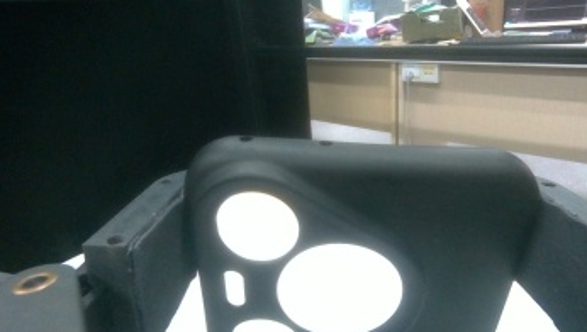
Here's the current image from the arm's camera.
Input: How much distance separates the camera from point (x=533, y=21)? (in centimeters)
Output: Around 148.6cm
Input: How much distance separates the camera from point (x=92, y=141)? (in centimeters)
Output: Around 118.1cm
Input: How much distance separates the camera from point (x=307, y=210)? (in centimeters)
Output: Around 7.9cm
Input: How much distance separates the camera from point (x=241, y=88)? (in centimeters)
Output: Around 154.5cm
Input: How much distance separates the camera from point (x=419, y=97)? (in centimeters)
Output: Around 159.2cm
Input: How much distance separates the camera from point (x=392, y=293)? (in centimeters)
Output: Around 8.3cm
